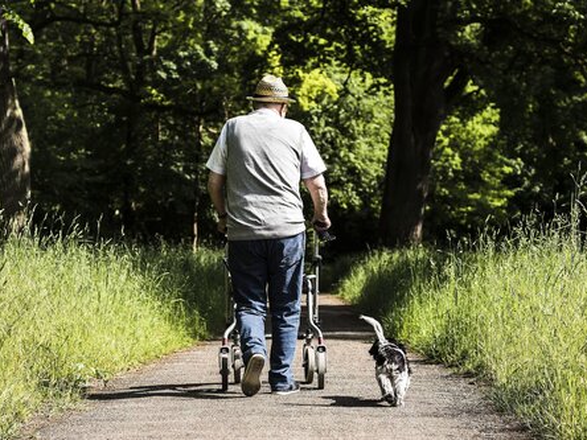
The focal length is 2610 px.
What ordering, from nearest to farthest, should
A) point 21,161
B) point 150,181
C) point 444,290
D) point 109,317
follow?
point 109,317 → point 444,290 → point 21,161 → point 150,181

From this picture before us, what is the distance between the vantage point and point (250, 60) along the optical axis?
218 feet

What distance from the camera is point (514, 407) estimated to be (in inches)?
642

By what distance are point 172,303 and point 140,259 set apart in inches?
154

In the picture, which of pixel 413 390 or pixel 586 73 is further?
pixel 586 73

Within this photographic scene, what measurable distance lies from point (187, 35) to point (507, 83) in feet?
42.3

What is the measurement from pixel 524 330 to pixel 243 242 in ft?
7.31

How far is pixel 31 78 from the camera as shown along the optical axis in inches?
2395

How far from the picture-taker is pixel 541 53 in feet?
192

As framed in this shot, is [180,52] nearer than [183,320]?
No

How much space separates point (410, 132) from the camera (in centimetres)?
6086

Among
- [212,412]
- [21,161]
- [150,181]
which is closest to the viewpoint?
[212,412]

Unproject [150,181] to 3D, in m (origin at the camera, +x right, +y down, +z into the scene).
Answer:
(-3.92, -1.05, 71.39)

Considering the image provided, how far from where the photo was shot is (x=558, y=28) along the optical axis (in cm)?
5757

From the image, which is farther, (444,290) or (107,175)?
(107,175)

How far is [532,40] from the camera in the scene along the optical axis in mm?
58384

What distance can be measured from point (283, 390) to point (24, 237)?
233 inches

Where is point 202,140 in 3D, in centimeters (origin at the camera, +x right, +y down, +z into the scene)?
(-253, -222, 7295)

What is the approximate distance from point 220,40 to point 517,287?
4277 cm

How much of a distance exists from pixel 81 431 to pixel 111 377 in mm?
6061

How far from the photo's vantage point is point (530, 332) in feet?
60.9

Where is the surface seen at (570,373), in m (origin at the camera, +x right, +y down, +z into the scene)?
(1.56, 0.86, 14.67)

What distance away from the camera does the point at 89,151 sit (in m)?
73.8
